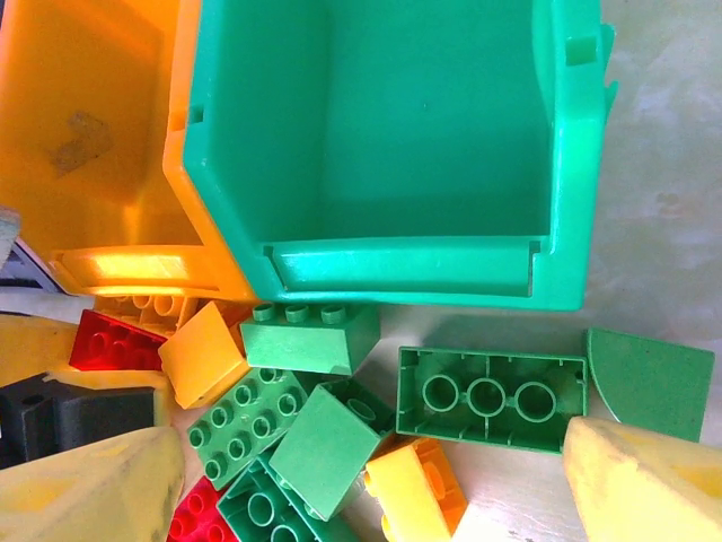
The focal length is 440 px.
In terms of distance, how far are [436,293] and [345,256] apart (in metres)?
0.03

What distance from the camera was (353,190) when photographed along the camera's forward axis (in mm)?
203

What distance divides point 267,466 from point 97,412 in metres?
0.07

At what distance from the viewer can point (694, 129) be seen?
0.513 ft

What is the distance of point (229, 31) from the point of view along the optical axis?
0.495ft

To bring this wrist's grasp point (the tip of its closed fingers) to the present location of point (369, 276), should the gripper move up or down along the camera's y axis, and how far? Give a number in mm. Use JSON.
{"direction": "up", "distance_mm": 35}

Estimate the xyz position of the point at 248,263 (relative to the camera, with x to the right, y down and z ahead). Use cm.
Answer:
(-4.3, -0.3, 16.5)

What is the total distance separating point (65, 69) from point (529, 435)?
0.27 meters

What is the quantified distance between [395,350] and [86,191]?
0.18m

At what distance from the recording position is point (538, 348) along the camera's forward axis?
167mm

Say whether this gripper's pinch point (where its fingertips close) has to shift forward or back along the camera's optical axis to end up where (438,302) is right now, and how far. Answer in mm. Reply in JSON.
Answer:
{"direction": "forward", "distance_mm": 59}

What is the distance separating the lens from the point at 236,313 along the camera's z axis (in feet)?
0.65

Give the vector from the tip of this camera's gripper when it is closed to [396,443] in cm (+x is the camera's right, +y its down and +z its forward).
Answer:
(1.0, 2.8, 7.1)

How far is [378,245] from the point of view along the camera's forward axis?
14.8 cm

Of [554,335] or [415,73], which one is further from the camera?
[415,73]

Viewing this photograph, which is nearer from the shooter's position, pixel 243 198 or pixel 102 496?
pixel 102 496

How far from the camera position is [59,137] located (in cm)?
21.6

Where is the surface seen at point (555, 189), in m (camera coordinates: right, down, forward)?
(0.050, -0.021, 0.113)

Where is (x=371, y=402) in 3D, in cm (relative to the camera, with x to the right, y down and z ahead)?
(0.3, 5.4, 18.3)

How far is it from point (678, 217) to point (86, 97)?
278 millimetres

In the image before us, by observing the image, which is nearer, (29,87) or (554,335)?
(554,335)

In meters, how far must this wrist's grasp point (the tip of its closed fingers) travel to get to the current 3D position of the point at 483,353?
0.07

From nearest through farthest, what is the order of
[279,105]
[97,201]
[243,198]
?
[243,198] < [279,105] < [97,201]

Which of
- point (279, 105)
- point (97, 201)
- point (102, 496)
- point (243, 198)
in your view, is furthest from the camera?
point (97, 201)

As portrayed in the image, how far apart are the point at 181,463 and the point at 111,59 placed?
23.8cm

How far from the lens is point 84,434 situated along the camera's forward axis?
0.15 m

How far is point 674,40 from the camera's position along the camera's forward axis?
0.16 metres
